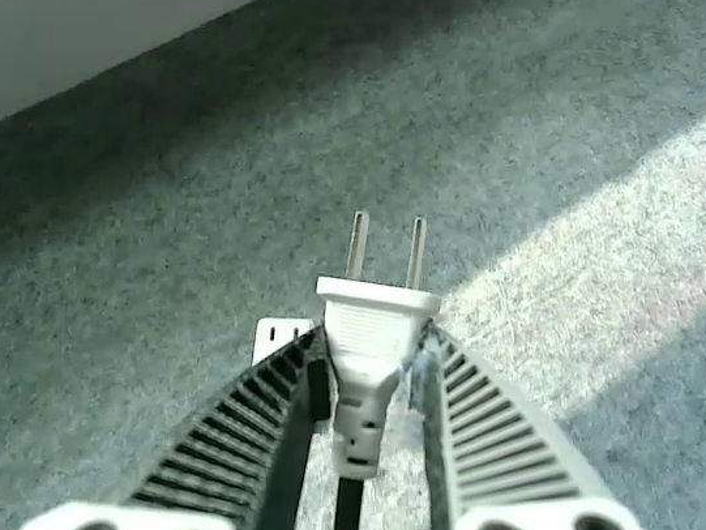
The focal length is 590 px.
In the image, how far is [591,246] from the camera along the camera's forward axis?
341mm

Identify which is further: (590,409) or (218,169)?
(218,169)

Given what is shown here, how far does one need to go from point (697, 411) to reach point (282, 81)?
0.323 meters

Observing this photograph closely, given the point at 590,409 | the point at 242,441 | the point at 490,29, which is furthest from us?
the point at 490,29

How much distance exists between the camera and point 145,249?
0.354m

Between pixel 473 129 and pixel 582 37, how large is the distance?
0.395ft

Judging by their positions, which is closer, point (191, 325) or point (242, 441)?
point (242, 441)

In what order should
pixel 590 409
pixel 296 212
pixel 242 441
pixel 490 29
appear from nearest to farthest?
pixel 242 441
pixel 590 409
pixel 296 212
pixel 490 29

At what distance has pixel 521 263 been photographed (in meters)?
0.338

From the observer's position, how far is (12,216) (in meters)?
0.371

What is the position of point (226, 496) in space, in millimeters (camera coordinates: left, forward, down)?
(18, 85, 33)

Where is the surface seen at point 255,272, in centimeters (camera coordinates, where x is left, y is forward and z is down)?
(5.7, 34.3, 0.4)

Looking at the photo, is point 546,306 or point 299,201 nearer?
point 546,306

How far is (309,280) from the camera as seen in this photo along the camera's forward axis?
1.112 ft

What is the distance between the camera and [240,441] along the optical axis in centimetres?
9.6

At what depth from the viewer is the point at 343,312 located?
0.130 metres

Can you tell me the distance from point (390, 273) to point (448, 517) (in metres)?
0.258

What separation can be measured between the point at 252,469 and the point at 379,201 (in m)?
0.283

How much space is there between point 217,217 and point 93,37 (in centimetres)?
16.1

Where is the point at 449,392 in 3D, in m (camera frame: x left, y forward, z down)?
(-0.018, 0.108, 0.023)

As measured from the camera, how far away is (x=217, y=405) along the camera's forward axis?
0.336 feet

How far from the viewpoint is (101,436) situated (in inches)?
11.88

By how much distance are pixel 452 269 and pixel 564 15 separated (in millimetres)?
232
